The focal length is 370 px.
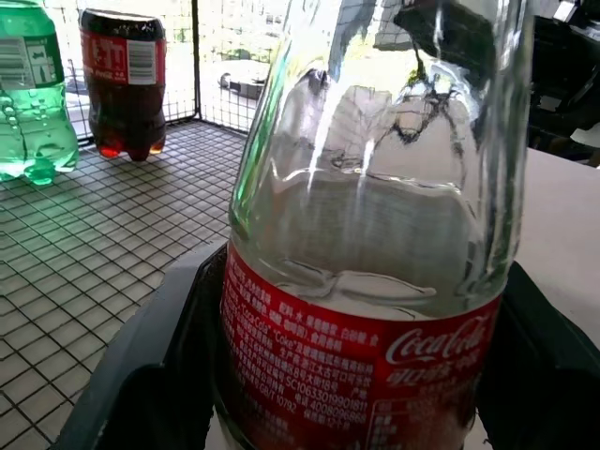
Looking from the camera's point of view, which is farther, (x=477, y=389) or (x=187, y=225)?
(x=187, y=225)

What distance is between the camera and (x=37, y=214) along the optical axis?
241 millimetres

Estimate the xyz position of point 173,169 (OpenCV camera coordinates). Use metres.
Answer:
(-0.114, -0.049, 0.331)

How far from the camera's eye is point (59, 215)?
9.64 inches

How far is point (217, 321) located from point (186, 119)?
16.24 inches

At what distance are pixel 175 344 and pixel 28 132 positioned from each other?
0.877ft

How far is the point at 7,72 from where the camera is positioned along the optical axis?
0.226m

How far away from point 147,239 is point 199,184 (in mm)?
90

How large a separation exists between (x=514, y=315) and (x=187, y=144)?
371mm

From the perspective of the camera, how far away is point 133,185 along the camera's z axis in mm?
297

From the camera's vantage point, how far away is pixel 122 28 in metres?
0.270

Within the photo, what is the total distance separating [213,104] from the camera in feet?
1.505

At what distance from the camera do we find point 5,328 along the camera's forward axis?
16.4 centimetres

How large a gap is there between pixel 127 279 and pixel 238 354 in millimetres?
162

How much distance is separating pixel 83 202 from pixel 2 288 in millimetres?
95

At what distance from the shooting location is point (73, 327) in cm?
17.0

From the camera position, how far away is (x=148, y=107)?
0.310 metres

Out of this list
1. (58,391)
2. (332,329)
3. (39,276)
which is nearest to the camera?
(332,329)

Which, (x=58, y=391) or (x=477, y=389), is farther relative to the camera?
(x=58, y=391)

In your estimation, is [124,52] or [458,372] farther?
[124,52]

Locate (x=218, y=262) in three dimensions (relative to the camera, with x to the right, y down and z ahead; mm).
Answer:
(-17, 8, 77)

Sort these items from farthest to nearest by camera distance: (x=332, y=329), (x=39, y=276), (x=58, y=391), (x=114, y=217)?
1. (x=114, y=217)
2. (x=39, y=276)
3. (x=58, y=391)
4. (x=332, y=329)

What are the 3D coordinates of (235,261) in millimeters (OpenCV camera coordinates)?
(-11, 6, 64)
